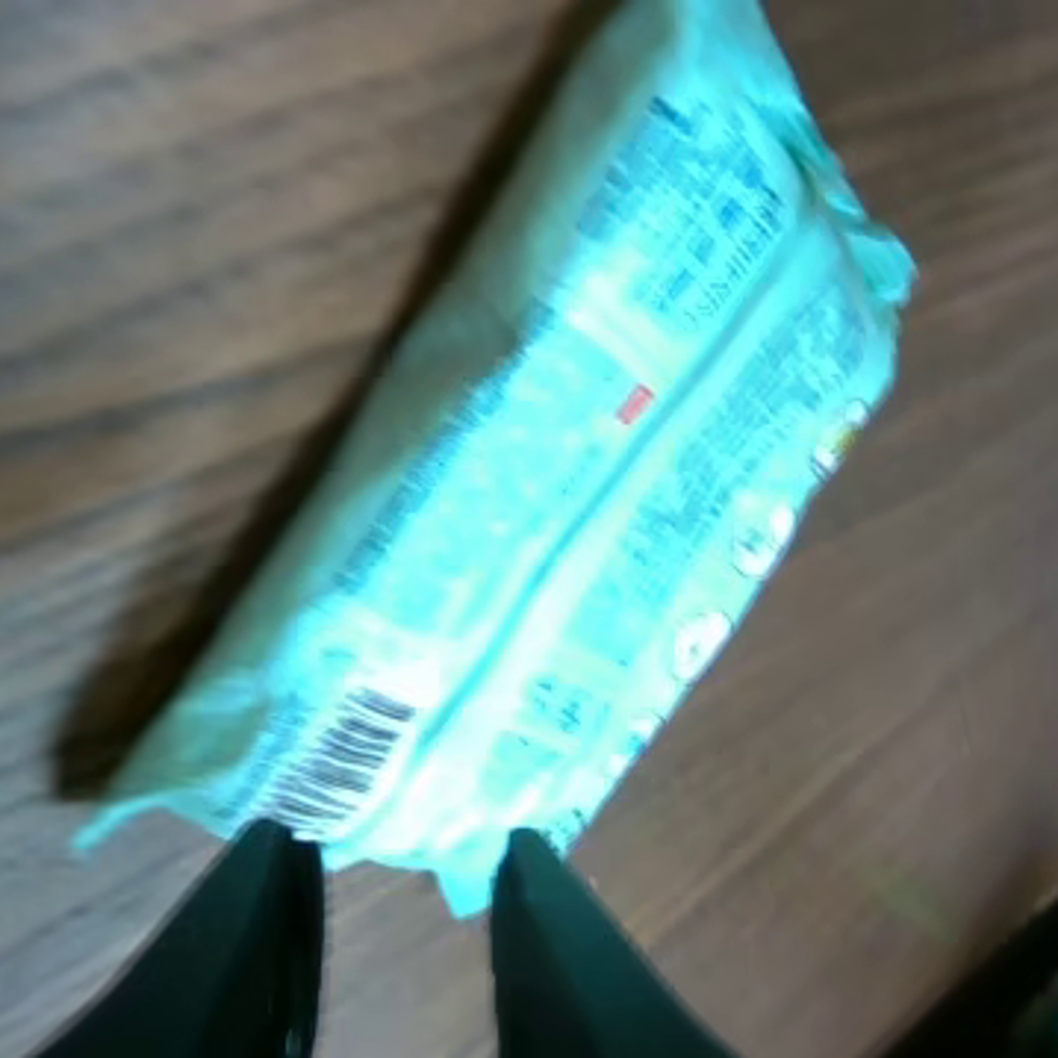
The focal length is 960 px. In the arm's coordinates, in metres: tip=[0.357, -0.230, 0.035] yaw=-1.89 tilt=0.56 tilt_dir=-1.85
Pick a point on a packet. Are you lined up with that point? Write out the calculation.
Packet: pixel (481, 623)
Going straight down, the gripper lands at: (266, 728)
Gap right in the image ≈ 0.029 m
Gap up in the image ≈ 0.008 m
Image right, in the arm's axes = (cos(yaw), sin(yaw)) = (cos(-1.89), sin(-1.89)) = (-0.314, -0.949)
Image up, in the arm's axes = (-sin(yaw), cos(yaw)) = (0.949, -0.314)
Move = gap right × image right + gap up × image up = 0.029 × (-0.314, -0.949) + 0.008 × (0.949, -0.314) = (-0.002, -0.030) m
Goal = tip + move = (0.357, -0.230) + (-0.002, -0.030) = (0.355, -0.260) m
Distance to move = √((-0.002)² + (-0.030)²) = 0.030 m
Lined up (within 0.02 m)? 0.030 ≥ 0.02, so no
